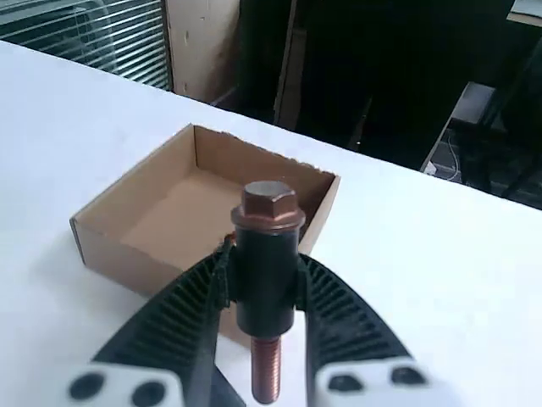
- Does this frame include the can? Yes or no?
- no
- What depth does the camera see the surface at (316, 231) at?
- about 12.5 inches
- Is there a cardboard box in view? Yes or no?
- yes
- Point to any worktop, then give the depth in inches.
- (440, 280), 12.9 inches
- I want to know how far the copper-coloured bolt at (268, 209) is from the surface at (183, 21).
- about 42.4 inches
